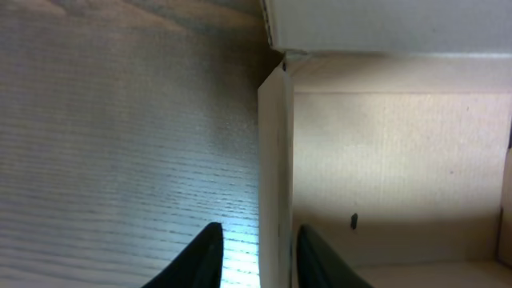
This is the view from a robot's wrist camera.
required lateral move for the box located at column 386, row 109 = right
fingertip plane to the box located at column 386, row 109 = 102 millimeters
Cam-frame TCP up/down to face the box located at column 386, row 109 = up
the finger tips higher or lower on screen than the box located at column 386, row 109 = lower
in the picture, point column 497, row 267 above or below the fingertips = below
